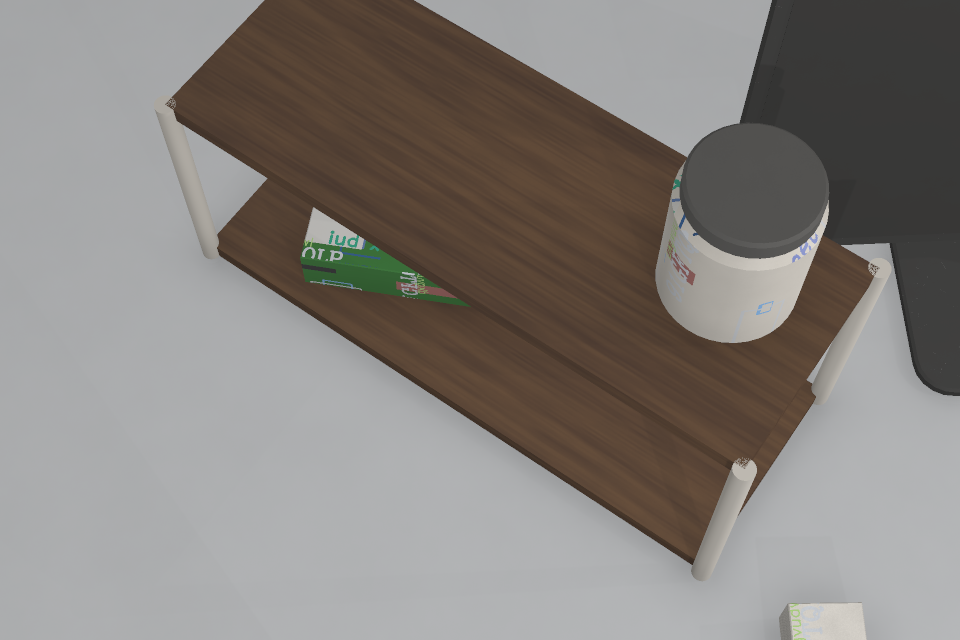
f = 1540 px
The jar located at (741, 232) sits 0.799 metres from the camera.
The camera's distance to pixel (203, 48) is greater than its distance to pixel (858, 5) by 0.411 metres.
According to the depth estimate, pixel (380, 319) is 1.103 metres from the camera.
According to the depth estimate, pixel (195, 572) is 1.033 metres from the camera.
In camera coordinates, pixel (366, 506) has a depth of 1.054 metres.
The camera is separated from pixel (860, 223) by 1.023 metres.
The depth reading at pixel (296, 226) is 1.137 metres.
